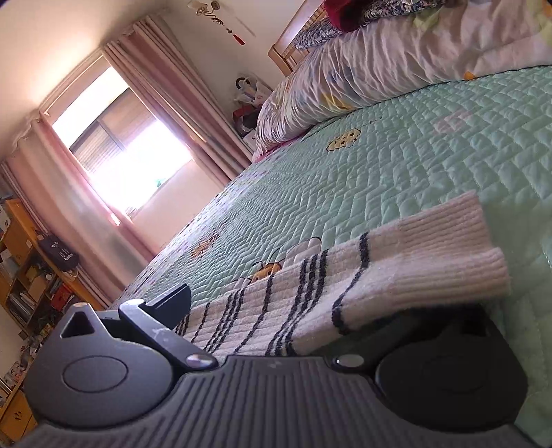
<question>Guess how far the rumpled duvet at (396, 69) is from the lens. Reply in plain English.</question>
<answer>The camera is 32.3 cm from the rumpled duvet at (396, 69).</answer>
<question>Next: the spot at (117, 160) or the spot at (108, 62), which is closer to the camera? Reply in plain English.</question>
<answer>That would be the spot at (108, 62).</answer>
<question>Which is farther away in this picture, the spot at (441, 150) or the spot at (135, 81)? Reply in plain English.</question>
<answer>The spot at (135, 81), I'd say.</answer>
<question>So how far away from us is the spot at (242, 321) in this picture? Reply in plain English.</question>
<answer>Depth: 18.9 cm.</answer>
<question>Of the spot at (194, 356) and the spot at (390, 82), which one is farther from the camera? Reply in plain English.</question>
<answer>I'd go with the spot at (390, 82).</answer>
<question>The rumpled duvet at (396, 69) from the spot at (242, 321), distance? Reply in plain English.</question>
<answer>I get 40.9 cm.</answer>
